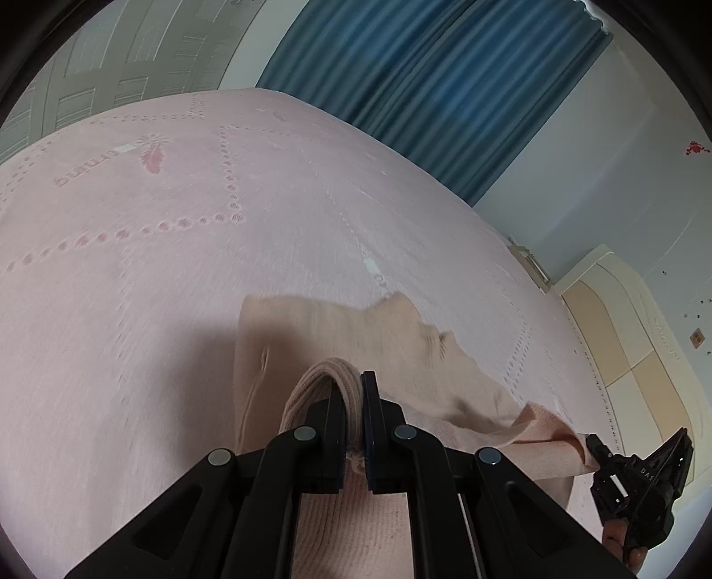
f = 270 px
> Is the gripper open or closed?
The gripper is closed, pinching some fabric.
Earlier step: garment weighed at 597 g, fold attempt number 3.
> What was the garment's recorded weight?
597 g
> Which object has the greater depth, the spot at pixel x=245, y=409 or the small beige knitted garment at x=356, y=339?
small beige knitted garment at x=356, y=339
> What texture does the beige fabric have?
It has a ribbed knit texture in places.
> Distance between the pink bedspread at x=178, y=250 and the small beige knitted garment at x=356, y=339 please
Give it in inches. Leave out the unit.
7.9
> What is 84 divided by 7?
84 divided by 7 is 12.
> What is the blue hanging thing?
A curtain
